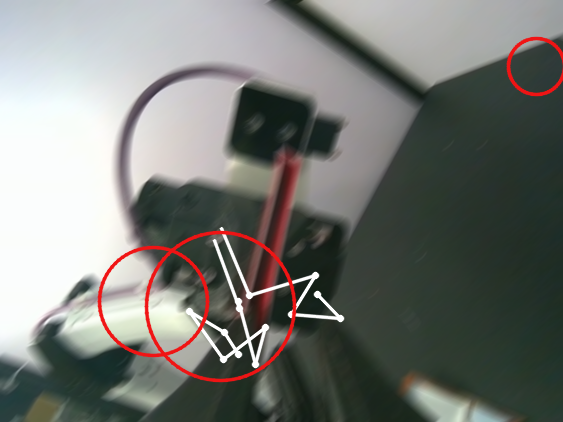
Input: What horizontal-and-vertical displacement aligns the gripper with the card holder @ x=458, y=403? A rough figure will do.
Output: Just 189 millimeters to the right and 274 millimeters down.
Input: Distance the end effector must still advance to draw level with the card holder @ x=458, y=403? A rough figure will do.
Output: Roughly 172 millimeters.
